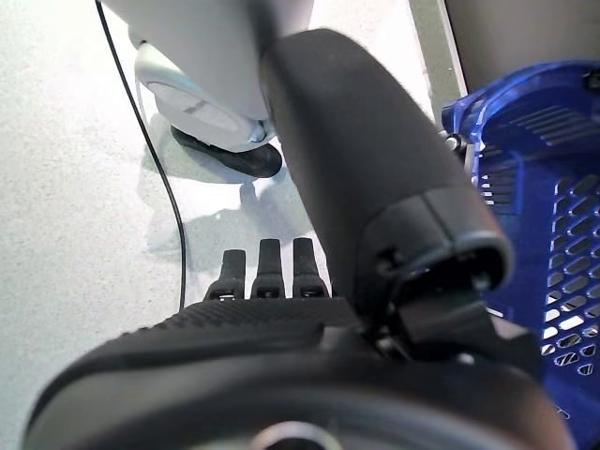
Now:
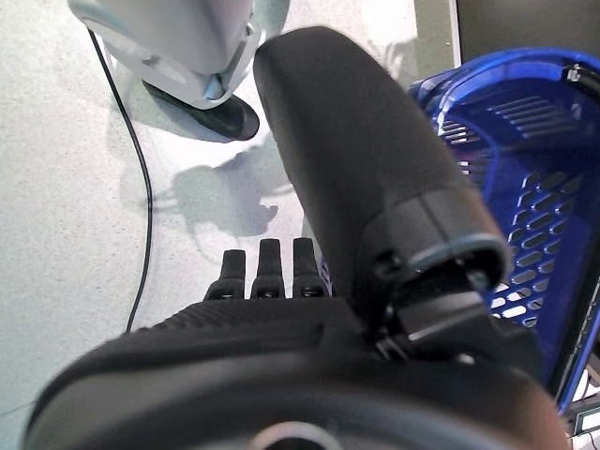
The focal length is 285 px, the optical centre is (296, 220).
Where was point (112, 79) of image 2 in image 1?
[146, 132]
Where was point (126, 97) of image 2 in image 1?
[158, 148]
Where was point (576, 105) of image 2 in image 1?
[597, 109]
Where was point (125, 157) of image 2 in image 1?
[158, 205]
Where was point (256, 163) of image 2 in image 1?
[281, 197]
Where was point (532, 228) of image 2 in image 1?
[574, 233]
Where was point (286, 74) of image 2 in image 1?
on the gripper
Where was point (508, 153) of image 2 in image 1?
[535, 162]
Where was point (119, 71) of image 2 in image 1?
[152, 125]
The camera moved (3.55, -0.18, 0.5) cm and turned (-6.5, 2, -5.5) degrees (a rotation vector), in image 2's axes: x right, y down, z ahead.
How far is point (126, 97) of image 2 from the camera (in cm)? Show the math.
Same point in image 1: (158, 148)
Lens distortion: small
With the camera's turn undone = (158, 148) rotated by (6.5, -2, 5.5) degrees = (149, 96)
Disparity in x = 149 − 126 = 23 px
Pixels from centre = 149 − 296 = -147 px
Depth = (focal length × move right − pixels from centre × move ahead) ÷ disparity = (285 × 3.55 − (-147) × 0.5) ÷ 23 = (1011.75 − (-73.5)) ÷ 23 = 1085.25 ÷ 23 = 47.2 cm
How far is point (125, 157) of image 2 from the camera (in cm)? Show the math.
Same point in image 1: (158, 205)
Lens distortion: small
With the camera's turn undone = (158, 205) rotated by (6.5, -2, 5.5) degrees = (147, 158)
Disparity in x = 147 − 125 = 22 px
Pixels from centre = 147 − 296 = -149 px
Depth = (focal length × move right − pixels from centre × move ahead) ÷ disparity = (285 × 3.55 − (-149) × 0.5) ÷ 22 = (1011.75 − (-74.5)) ÷ 22 = 1086.25 ÷ 22 = 49.4 cm
